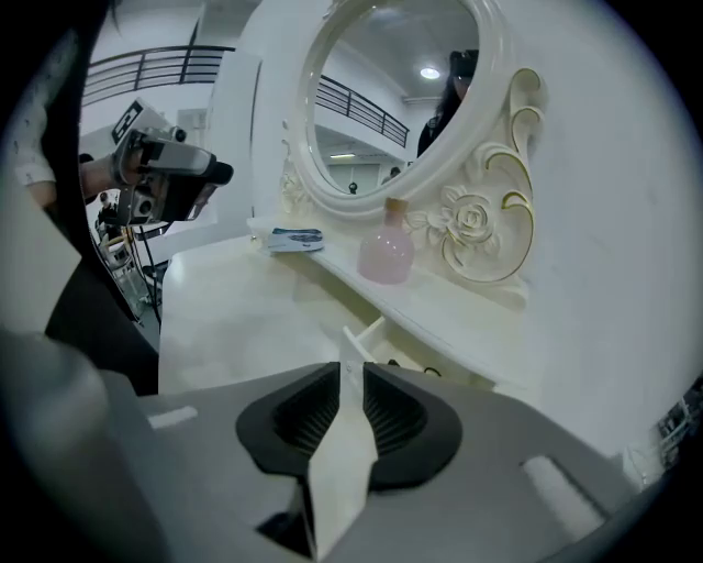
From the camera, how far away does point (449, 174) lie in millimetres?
183

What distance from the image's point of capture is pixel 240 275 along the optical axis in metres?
0.366

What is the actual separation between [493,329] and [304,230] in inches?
16.19

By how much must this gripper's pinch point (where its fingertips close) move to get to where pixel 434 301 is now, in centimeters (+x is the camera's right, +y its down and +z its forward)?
(10.7, -2.7, 8.5)

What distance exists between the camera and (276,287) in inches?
13.33

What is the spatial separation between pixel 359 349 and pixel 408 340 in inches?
2.26

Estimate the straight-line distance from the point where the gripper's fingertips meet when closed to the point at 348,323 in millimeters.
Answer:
165

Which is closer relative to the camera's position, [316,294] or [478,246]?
[478,246]

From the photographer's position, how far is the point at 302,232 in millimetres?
374

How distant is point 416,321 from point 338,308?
0.169 metres

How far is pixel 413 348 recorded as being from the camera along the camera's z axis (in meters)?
0.165

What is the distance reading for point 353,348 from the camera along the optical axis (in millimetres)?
149

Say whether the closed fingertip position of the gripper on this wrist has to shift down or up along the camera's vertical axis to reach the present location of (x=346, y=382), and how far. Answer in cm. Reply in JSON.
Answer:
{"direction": "down", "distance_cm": 6.2}

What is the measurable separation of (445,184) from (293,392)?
0.902ft

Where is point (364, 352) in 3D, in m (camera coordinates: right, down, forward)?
(0.010, 0.065, 0.144)

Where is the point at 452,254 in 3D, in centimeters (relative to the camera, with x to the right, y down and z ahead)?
(14.5, -3.8, 22.2)

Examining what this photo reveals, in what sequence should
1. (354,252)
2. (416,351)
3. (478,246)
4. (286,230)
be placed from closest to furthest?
(416,351) → (478,246) → (354,252) → (286,230)

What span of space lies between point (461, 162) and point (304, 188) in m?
0.373

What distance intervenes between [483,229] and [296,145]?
0.507 metres

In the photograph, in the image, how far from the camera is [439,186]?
0.658 feet

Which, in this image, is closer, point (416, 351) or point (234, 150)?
point (416, 351)

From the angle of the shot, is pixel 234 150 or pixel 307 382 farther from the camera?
pixel 234 150

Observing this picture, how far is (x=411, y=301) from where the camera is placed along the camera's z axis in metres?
0.188

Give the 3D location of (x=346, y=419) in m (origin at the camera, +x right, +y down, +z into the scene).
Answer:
(-0.007, 0.146, 0.145)

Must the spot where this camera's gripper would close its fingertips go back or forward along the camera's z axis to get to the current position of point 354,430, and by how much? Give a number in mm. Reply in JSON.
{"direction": "forward", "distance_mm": 28}

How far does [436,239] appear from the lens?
234 millimetres

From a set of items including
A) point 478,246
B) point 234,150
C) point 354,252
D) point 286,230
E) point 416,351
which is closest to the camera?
point 416,351
